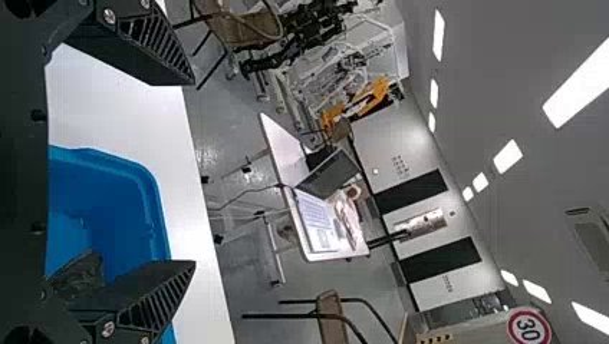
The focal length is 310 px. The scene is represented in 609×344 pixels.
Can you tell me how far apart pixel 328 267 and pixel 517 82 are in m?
3.094

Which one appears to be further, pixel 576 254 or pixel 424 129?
pixel 424 129

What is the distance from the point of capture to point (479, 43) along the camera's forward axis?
412.2 centimetres

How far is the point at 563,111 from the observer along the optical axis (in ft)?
9.343

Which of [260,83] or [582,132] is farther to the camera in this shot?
[260,83]

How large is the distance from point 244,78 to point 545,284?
235.64 inches

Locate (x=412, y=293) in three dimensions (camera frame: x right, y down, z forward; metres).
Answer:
(2.814, 3.345, 8.444)

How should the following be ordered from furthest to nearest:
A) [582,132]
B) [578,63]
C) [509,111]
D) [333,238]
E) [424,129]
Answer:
[424,129] → [509,111] → [582,132] → [578,63] → [333,238]

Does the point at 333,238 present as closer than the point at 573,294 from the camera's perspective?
Yes

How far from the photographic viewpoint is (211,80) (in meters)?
2.697

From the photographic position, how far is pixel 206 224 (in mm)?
506

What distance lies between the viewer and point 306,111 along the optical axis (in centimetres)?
561.3

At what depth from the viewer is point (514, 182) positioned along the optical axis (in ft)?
16.050

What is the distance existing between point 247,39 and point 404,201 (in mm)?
7087

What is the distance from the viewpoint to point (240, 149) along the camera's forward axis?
2664mm

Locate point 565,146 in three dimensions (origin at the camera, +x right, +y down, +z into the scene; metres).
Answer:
(2.688, -0.249, 3.249)

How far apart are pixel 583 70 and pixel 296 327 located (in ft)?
9.704

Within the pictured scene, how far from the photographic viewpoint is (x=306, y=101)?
18.609 ft

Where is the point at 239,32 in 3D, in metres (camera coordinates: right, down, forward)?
(-0.470, -0.928, 2.077)

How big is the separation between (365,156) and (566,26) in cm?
580.9

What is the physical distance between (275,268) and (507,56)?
3.517 meters

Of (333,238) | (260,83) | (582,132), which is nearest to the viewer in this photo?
(333,238)

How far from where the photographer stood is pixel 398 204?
8.349 m
